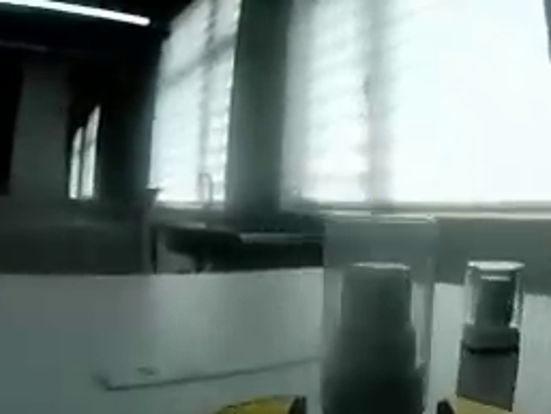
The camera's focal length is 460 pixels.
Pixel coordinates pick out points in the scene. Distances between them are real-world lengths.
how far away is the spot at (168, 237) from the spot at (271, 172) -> 674mm
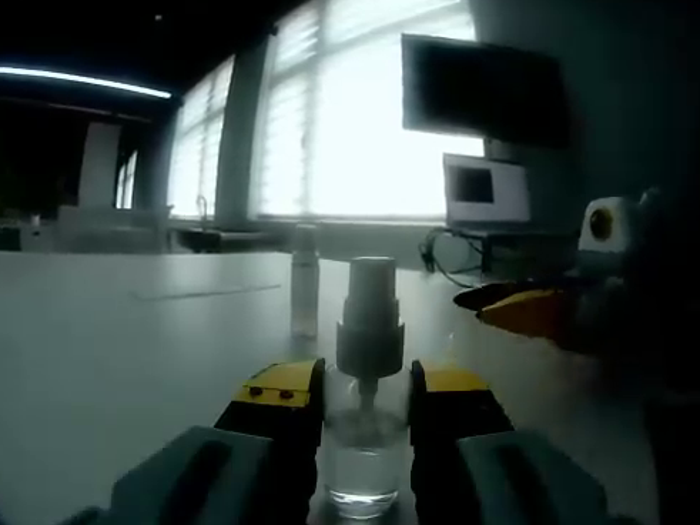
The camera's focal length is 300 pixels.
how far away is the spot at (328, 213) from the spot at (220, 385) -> 1632mm
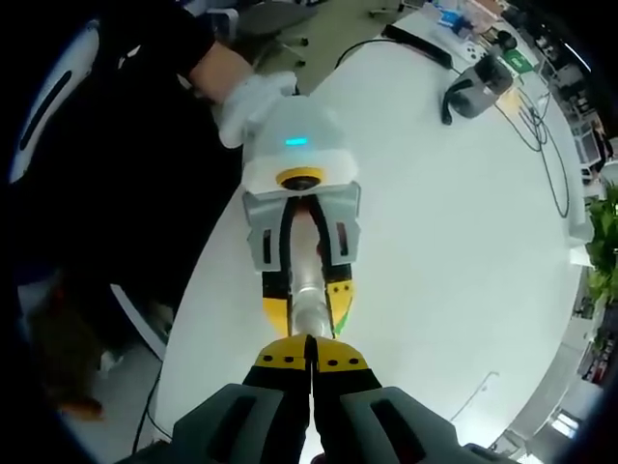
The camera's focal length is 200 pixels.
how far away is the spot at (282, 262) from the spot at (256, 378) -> 100mm
